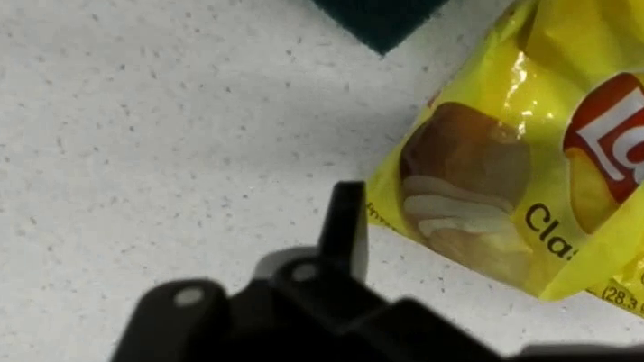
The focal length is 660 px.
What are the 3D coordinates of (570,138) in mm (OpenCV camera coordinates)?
(69, -12, 175)

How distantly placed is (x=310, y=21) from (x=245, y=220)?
94 millimetres

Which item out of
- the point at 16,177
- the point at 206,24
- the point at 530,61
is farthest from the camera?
the point at 16,177

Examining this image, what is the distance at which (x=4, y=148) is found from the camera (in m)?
0.278

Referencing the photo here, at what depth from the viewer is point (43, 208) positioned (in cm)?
29.4

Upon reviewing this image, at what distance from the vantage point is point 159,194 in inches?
10.98

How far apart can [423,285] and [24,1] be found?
184 millimetres

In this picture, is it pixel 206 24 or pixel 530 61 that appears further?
pixel 206 24

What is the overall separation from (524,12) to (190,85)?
12.6 centimetres

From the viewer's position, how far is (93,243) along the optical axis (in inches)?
11.87

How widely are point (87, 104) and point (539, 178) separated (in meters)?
0.168

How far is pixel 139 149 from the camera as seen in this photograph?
0.267 metres

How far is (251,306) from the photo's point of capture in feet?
0.391

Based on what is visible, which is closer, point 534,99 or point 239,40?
point 534,99

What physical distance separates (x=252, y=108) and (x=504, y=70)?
0.103 m

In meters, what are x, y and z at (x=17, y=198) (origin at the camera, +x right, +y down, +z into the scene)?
(-0.123, 0.006, 0.293)

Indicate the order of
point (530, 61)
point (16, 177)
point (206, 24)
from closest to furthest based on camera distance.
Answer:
point (530, 61) < point (206, 24) < point (16, 177)

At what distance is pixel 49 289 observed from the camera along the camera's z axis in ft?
1.062

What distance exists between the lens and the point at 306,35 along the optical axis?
224 mm

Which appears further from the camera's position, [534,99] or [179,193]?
[179,193]

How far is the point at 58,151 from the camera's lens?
27.5 centimetres

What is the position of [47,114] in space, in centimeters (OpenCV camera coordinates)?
(-10.2, -2.6, 26.5)

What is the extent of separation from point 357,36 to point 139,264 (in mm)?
159
